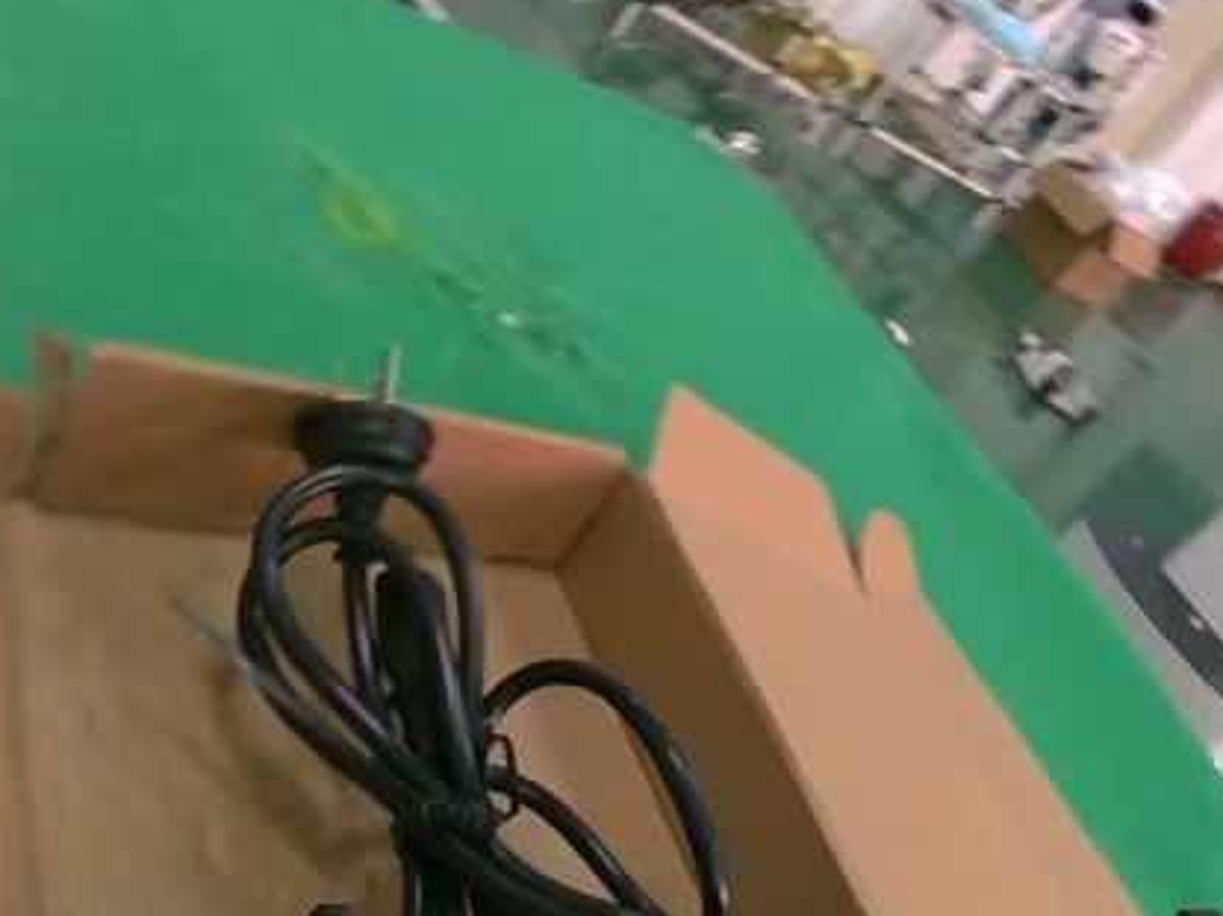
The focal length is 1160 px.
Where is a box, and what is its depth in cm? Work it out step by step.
Position in the image: (1074, 237)
Edge pixels: (1034, 196), (1126, 284)
Span in pixels = sqrt((1126 - 1034)^2 + (284 - 196)^2) = 127 px
True span: about 58.7 cm
Depth = focal length * true span / span in pixels = 1160 * 58.7 / 127 = 536.2 cm
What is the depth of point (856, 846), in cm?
32.3
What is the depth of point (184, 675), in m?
0.29
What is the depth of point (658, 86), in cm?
408.8
